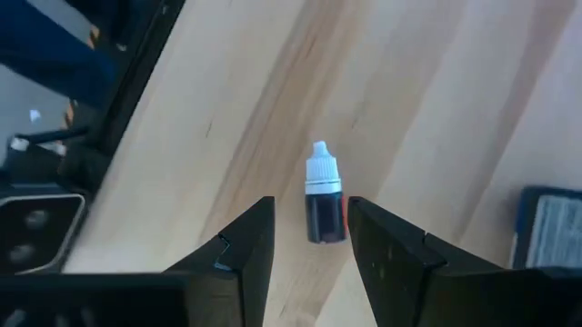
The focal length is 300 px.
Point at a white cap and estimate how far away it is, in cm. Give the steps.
Position in the image: (322, 178)
Edges: (306, 167), (336, 167)
Size in pixels = 336 − 306 = 30 px
Real size ≈ 1.3 cm
Distance = focal length × real size / size in pixels = 300 × 1.3 / 30 = 13.0 cm
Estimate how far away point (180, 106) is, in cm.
15.5
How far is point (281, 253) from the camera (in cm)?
14.9
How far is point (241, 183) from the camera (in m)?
0.151
